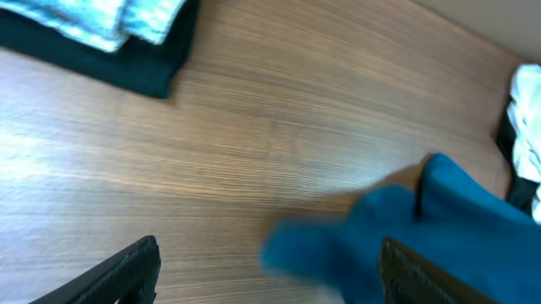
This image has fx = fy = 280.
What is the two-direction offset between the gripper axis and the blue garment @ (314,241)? Right: 5.4 cm and down: 17.2 cm.
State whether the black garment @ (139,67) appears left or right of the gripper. Left.
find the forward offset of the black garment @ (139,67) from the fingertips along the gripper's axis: 19.9 cm.
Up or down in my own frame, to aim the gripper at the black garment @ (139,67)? Up.
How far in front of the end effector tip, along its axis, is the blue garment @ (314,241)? 18.2 cm.
